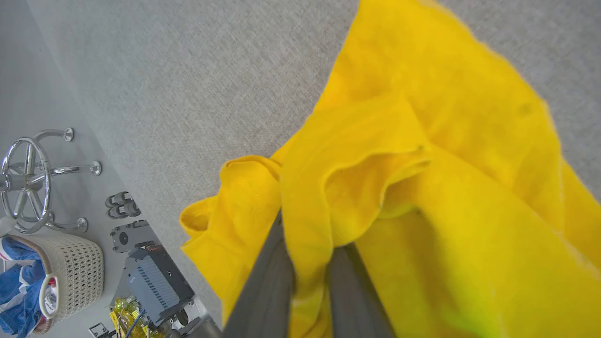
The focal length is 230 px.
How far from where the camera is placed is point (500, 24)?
86 millimetres

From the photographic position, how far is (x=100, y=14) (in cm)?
15.9

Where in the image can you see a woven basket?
(57, 276)

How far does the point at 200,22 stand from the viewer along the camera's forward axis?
0.431 feet

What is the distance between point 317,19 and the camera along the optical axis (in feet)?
0.365

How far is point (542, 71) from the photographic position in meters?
0.082

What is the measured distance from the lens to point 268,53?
0.406 ft

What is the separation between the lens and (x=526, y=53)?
0.274 feet

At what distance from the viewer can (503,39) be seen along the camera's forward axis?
8.7 cm

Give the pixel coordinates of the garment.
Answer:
[445,164]

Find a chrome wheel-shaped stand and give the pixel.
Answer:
(28, 178)
